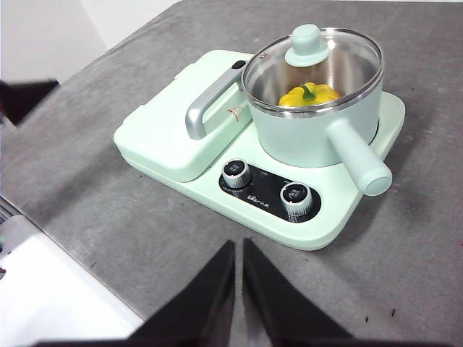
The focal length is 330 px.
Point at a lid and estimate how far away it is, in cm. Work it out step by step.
Position in the image: (351, 69)
Opposite edges: (244, 89), (381, 50)
Apparent size = sqrt((381 - 244)^2 + (89 - 50)^2) = 142 px
Physical size: about 15.5 cm
Distance from the camera = focal length * physical size / apparent size = 330 * 15.5 / 142 = 36.0 cm
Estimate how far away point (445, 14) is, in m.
0.625
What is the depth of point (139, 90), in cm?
73.1
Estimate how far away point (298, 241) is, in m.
0.336
